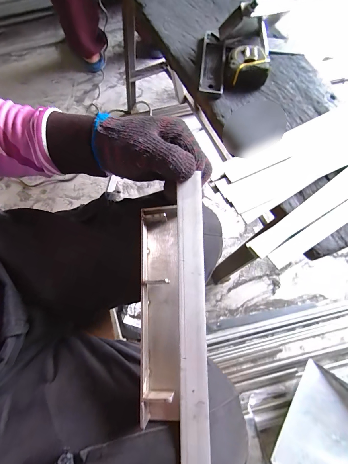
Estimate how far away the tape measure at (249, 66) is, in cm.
44.9
